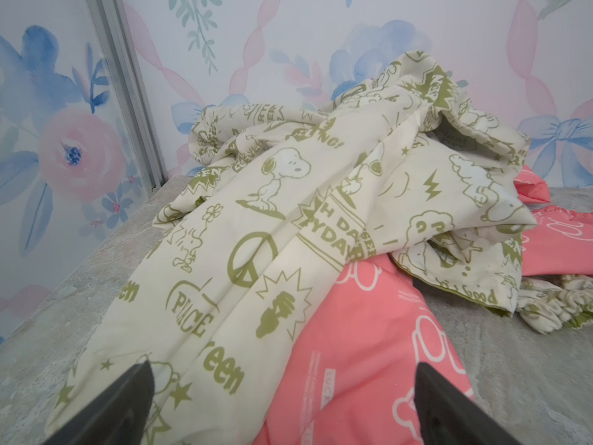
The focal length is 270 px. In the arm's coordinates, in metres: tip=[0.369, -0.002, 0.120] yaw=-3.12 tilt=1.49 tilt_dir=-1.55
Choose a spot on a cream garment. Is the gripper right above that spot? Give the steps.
Cream garment: at (276, 226)
Spot straight below the gripper: below the image
Offset right in the image ≈ 0.000 m
Offset up in the image ≈ 0.075 m
Image right, in the arm's axes = (cos(yaw), sin(yaw)) = (cos(-3.12), sin(-3.12)) = (-1.000, -0.022)
Image up, in the arm's axes = (-sin(yaw), cos(yaw)) = (0.022, -1.000)
Move = offset right * image right + offset up * image up = 0.000 * (-1.000, -0.022) + 0.075 * (0.022, -1.000) = (0.002, -0.075) m
New position = tip + move = (0.369, -0.002) + (0.002, -0.075) = (0.371, -0.077) m
Length of the move = sqrt(0.002^2 + (-0.075)^2) = 0.075 m
Lined up (within 0.02 m)? 0.075 >= 0.02, so no
